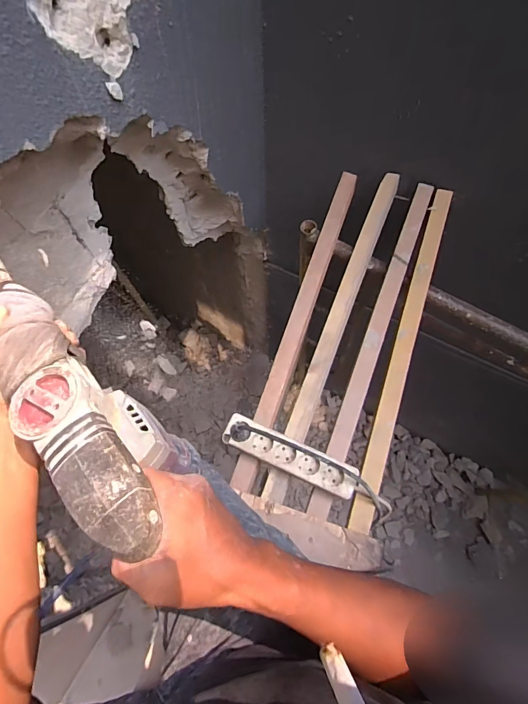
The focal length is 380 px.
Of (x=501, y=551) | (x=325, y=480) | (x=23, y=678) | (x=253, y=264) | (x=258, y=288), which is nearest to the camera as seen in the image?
(x=23, y=678)

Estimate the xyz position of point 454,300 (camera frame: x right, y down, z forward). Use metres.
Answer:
(0.451, -0.121, 0.905)

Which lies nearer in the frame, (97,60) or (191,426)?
(97,60)

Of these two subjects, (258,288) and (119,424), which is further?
(258,288)

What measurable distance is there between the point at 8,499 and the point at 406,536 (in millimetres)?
2408

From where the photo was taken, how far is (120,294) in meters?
2.159

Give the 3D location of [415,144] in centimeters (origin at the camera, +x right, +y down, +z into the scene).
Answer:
(33.9, -46.3, 85.4)

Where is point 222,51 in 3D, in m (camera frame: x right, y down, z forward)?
(-0.084, -0.604, 0.770)

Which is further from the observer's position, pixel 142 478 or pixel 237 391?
pixel 237 391

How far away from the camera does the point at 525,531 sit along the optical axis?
2271mm

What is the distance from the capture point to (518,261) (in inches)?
40.78

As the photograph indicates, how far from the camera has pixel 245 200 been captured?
1.243 meters

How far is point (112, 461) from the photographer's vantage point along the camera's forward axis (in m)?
0.307

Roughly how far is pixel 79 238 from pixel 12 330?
496 mm

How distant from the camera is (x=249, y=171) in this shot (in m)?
1.148

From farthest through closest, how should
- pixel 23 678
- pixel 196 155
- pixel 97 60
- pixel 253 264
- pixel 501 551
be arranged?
pixel 501 551, pixel 253 264, pixel 196 155, pixel 97 60, pixel 23 678

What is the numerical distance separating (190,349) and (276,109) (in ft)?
6.405

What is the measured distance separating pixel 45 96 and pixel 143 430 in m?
0.454

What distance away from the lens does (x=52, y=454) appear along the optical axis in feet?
1.045

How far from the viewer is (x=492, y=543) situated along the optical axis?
2.213 meters

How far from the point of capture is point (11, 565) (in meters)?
0.333

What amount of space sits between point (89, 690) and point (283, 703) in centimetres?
237.6

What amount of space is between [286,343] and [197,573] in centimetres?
54.5
